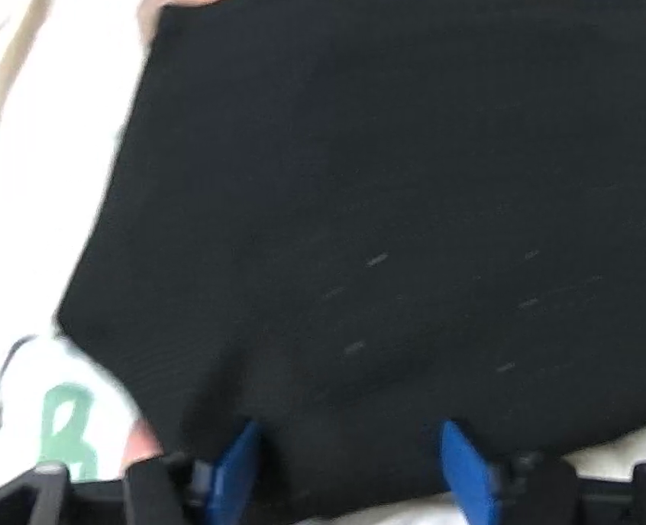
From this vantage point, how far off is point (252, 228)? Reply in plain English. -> The camera is separated from point (252, 228) by 211mm.
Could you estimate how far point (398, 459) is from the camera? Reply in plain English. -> The camera's distance to point (398, 459) comes out to 163mm.
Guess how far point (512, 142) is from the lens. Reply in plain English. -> In camera coordinates, point (512, 142) has a depth of 226mm.
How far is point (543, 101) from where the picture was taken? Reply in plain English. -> In camera coordinates, point (543, 101) has a depth of 237mm.
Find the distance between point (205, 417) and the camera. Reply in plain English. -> Point (205, 417) appears at a camera distance of 171mm.
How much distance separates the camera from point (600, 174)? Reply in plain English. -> Looking through the camera, point (600, 174) is about 216mm away.
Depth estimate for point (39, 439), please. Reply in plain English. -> Point (39, 439) has a depth from the camera of 187mm.
